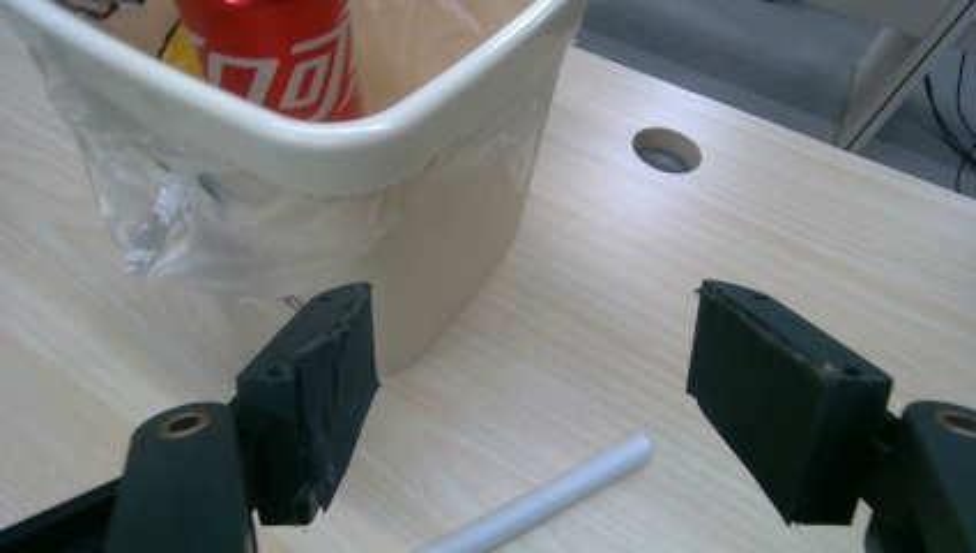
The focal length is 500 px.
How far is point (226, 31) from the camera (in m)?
0.157
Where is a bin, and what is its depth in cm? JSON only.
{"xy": [263, 203], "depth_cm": 13.9}
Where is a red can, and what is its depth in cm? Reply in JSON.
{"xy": [272, 42], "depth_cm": 16.0}
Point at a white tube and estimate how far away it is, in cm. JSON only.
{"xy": [489, 531], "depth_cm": 20.5}
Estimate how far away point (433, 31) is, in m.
0.255
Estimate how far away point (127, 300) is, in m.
0.253
